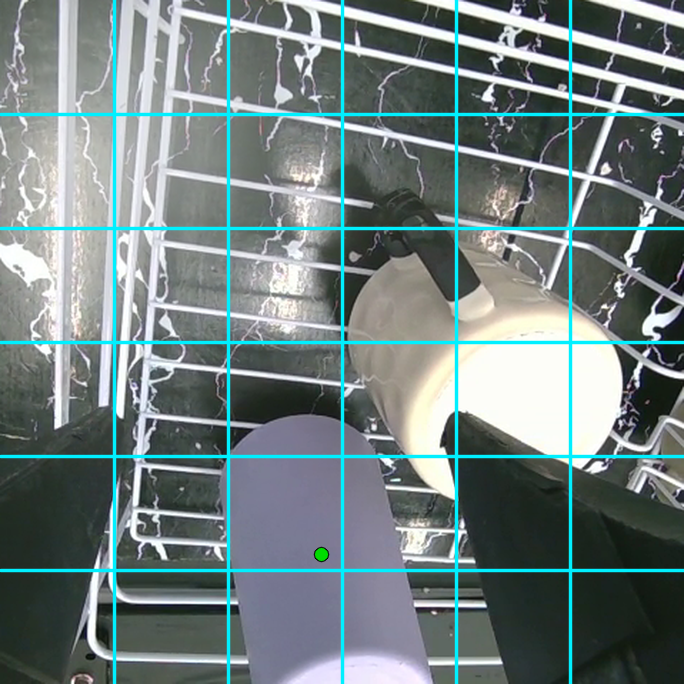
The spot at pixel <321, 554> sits 8.4 centimeters from the gripper's fingertips.
